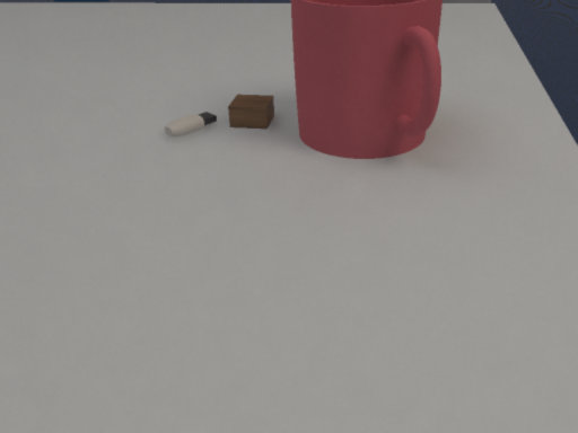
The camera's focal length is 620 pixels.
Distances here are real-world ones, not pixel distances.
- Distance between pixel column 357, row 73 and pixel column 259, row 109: 0.094 m
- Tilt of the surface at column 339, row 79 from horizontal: 88 degrees
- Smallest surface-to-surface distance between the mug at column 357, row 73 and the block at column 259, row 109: 0.022 m
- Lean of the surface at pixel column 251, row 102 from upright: 89 degrees
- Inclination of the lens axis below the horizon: 30 degrees
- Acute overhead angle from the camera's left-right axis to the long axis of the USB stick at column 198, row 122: 44 degrees
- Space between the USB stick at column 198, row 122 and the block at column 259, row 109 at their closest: 0.011 m
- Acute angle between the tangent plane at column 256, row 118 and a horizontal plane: 90 degrees
